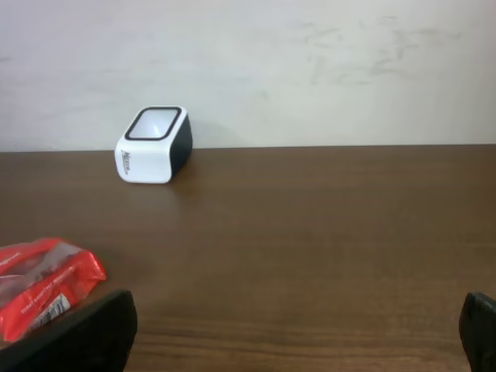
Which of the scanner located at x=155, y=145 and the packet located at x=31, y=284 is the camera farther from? scanner
